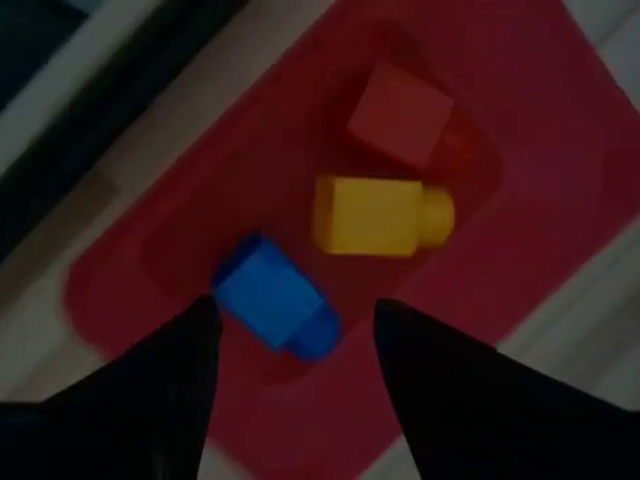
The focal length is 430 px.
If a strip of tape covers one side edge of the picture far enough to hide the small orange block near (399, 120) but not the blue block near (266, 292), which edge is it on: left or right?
right
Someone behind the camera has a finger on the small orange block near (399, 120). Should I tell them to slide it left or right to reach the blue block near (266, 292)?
left
